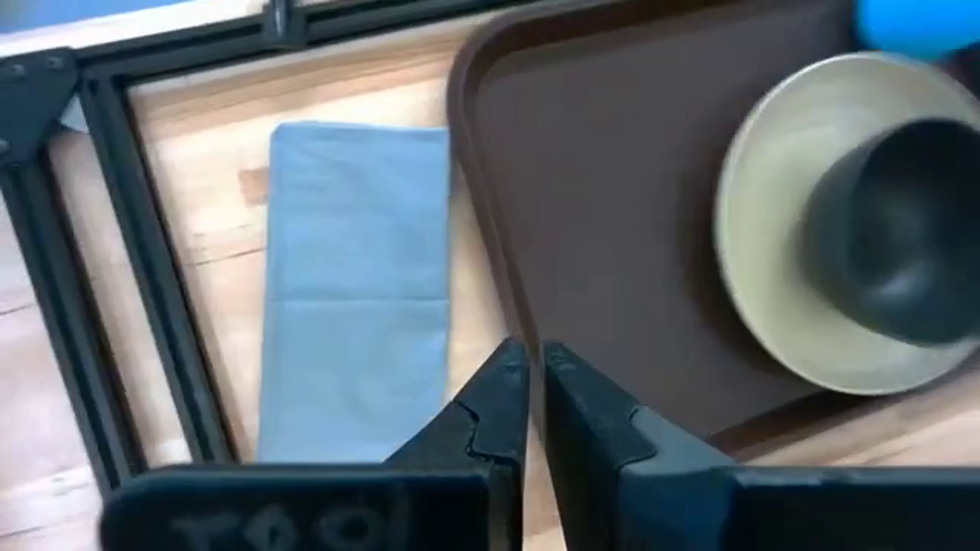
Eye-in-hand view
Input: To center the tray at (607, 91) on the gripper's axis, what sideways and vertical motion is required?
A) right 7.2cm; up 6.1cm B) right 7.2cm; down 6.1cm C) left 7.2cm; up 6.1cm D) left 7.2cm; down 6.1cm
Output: A
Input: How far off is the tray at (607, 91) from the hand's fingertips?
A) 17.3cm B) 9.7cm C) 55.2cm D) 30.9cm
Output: D
